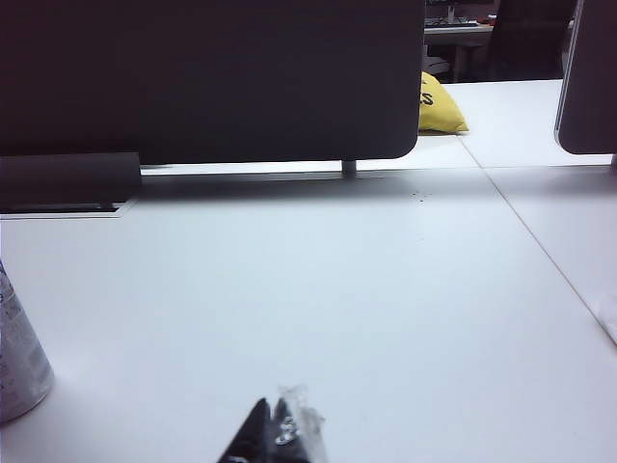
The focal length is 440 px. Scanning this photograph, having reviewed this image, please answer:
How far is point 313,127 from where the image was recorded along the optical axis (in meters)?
0.641

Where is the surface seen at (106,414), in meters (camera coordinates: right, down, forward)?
(-0.139, 0.123, 0.295)

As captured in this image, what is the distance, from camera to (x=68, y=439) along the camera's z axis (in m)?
0.279

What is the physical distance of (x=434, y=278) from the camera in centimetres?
41.9

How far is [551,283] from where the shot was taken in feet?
1.315

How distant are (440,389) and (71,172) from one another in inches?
24.12

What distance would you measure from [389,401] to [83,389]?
217 millimetres

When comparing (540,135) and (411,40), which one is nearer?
(411,40)

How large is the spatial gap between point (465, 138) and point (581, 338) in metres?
0.547

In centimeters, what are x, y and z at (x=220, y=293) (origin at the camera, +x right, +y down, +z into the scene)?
(-8.8, 6.0, 41.4)

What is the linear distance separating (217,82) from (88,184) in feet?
0.838

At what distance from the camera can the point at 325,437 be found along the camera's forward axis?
27.1cm

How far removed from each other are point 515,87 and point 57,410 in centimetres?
127.4

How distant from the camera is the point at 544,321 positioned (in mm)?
355

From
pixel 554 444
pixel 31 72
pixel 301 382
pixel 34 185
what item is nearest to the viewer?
pixel 554 444

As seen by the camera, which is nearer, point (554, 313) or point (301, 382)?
point (301, 382)

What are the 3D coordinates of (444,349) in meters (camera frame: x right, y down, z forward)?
(0.099, 0.090, 0.333)

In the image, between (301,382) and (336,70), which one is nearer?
(301,382)

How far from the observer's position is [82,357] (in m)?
0.346

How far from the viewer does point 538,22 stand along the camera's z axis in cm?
268.1

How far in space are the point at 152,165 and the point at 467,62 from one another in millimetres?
3062

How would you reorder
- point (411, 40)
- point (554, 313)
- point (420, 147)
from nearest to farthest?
point (554, 313)
point (411, 40)
point (420, 147)

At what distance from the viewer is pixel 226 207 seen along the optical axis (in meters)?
0.593
